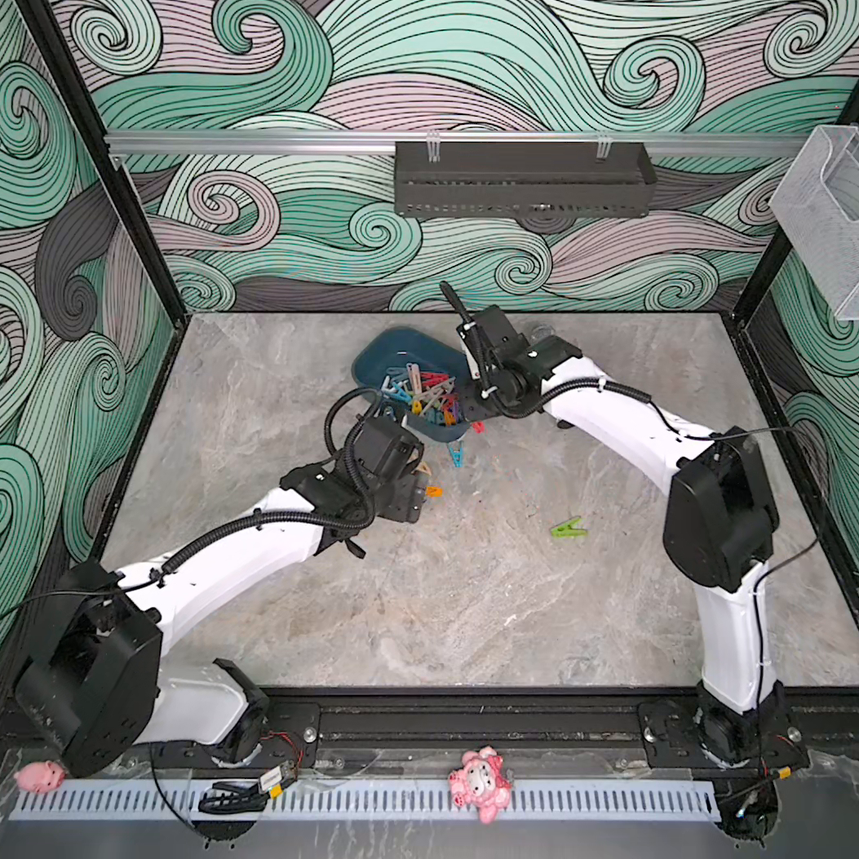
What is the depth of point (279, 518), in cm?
54.8
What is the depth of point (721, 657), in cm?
62.1
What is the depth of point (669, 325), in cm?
122.6
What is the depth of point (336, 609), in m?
0.85
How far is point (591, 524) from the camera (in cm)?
94.1
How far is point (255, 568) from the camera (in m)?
0.52
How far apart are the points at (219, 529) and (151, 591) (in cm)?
7.1
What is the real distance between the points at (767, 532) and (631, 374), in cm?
59.9
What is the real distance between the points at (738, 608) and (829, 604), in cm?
42.3
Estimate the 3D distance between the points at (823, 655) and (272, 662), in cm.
75.6
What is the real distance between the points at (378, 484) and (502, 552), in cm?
34.0
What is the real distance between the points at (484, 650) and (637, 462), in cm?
40.3
